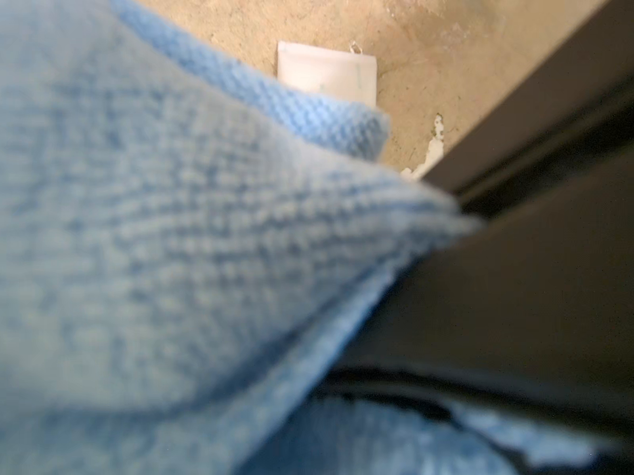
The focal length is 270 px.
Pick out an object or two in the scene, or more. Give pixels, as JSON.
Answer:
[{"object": "light blue cloth", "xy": [148, 246]}]

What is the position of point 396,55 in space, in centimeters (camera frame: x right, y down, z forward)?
(4.3, -9.3, 14.3)

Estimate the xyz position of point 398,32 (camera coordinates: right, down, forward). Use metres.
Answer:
(0.046, -0.107, 0.147)

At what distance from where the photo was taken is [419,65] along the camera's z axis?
145mm

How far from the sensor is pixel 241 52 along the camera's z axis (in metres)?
0.126

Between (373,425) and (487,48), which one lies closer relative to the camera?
(373,425)

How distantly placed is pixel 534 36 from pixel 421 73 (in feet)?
0.312

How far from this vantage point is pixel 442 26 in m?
0.154

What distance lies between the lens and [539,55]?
6.51 inches

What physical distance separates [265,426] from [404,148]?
0.413 feet

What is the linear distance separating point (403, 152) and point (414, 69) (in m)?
0.049

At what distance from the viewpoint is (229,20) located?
5.03 inches

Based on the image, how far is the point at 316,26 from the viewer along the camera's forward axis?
137mm

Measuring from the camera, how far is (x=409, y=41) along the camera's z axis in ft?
0.481

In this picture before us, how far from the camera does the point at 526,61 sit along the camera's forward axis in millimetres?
162
